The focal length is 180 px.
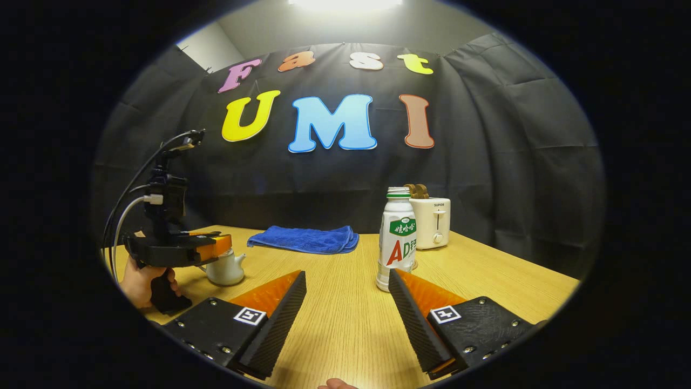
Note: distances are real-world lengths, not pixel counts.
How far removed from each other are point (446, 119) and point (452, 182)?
353 millimetres

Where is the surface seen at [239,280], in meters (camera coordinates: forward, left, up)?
(0.254, 0.208, -0.181)

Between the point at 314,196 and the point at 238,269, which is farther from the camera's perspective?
the point at 314,196

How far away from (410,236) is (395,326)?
15.7cm

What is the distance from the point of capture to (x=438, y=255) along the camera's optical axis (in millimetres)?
407

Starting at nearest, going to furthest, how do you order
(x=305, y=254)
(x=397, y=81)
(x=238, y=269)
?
(x=238, y=269) < (x=305, y=254) < (x=397, y=81)

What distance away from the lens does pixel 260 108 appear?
63.9cm

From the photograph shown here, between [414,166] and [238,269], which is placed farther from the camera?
[414,166]

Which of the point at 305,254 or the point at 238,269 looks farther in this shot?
the point at 305,254

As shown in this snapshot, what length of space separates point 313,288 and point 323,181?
0.466 meters

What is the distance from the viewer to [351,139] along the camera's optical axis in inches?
25.26

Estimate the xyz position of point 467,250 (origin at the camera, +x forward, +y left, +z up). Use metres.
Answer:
(0.407, -0.367, -0.177)

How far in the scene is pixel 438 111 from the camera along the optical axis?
65.0 cm

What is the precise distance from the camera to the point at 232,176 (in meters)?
0.664

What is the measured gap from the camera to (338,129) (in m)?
0.639

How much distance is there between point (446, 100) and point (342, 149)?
64.0 cm

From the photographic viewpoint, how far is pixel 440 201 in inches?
17.41

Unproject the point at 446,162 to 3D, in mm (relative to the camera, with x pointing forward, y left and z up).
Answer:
(674, -455, 188)

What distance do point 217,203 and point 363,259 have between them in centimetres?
73.8

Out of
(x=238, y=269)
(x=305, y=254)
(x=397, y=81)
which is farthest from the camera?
(x=397, y=81)

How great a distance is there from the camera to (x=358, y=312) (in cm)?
20.6

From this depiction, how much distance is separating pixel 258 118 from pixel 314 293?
0.802m

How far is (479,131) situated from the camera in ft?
2.049
